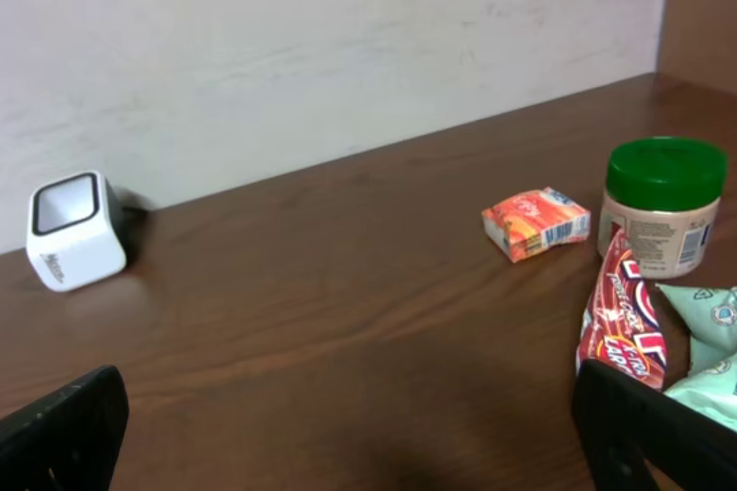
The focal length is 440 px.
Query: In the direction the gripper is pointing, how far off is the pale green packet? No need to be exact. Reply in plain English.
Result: Along the tool axis, the pale green packet sits beyond the tool tip by 9 centimetres.
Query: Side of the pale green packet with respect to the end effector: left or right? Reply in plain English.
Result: The pale green packet is positioned to the gripper's right.
